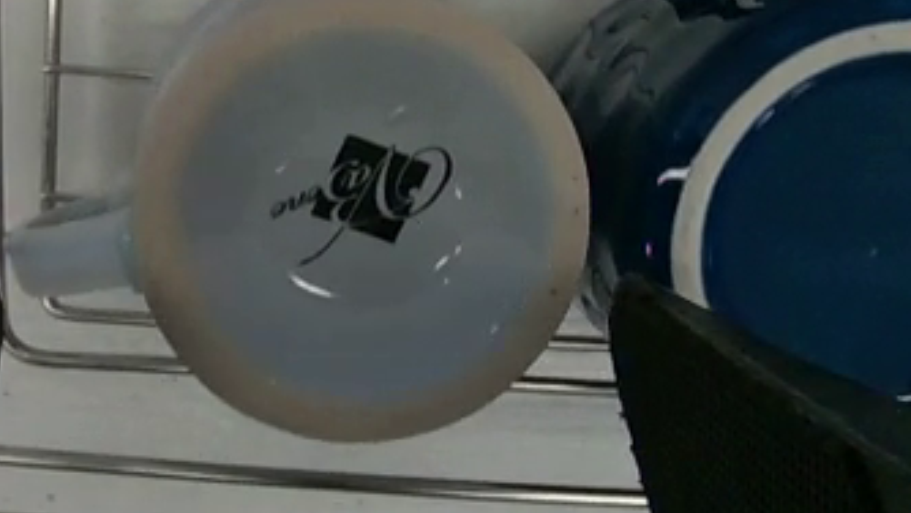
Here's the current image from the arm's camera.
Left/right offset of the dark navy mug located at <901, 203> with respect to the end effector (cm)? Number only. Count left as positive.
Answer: -9.2
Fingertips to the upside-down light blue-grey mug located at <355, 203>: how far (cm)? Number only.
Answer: 1.4
